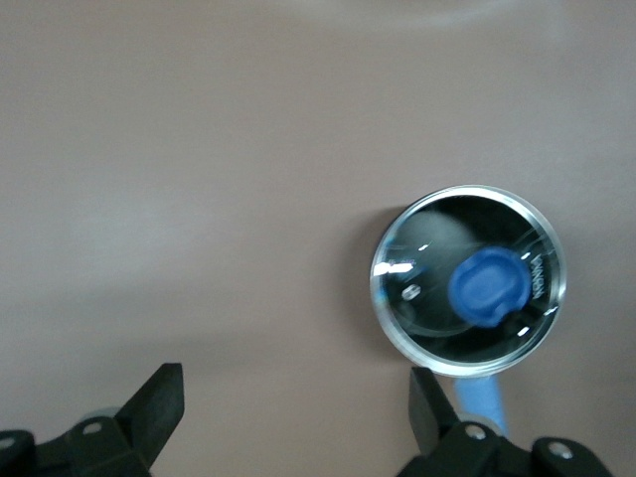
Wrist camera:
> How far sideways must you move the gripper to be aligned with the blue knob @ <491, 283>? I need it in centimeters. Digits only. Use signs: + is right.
16.3
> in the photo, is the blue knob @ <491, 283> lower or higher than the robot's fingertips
higher
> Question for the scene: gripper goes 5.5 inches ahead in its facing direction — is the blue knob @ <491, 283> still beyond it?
yes
